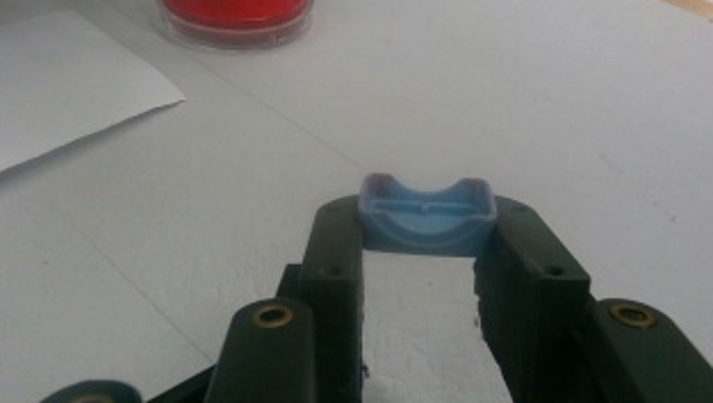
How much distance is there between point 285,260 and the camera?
0.166 m

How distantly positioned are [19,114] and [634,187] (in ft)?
0.827

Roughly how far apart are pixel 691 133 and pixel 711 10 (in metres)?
0.228

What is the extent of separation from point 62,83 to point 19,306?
110 millimetres

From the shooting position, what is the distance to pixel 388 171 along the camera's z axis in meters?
0.200

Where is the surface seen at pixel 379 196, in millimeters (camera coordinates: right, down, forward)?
(4, -1, 83)

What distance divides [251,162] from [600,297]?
137mm

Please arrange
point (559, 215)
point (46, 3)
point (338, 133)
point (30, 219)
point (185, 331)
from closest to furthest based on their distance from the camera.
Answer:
1. point (185, 331)
2. point (30, 219)
3. point (559, 215)
4. point (338, 133)
5. point (46, 3)

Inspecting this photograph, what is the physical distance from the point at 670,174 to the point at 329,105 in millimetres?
157

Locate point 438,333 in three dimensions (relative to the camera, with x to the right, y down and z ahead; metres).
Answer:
(0.026, 0.041, 0.152)

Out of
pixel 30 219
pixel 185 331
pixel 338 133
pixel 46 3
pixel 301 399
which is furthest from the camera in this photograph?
pixel 46 3

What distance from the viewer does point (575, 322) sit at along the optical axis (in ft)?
0.224

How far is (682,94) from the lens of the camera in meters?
0.264

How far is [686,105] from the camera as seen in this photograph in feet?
0.839

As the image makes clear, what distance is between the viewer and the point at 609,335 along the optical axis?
2.38 inches

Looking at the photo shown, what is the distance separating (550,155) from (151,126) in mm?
169

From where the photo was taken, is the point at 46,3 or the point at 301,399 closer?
the point at 301,399

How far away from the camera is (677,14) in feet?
1.090

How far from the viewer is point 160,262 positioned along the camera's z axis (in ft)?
0.526

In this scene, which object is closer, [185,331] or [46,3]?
[185,331]

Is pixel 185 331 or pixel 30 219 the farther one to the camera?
pixel 30 219

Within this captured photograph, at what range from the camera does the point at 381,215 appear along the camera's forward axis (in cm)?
8.0

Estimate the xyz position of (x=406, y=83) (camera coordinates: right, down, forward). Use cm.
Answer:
(2.5, -5.8, 24.3)
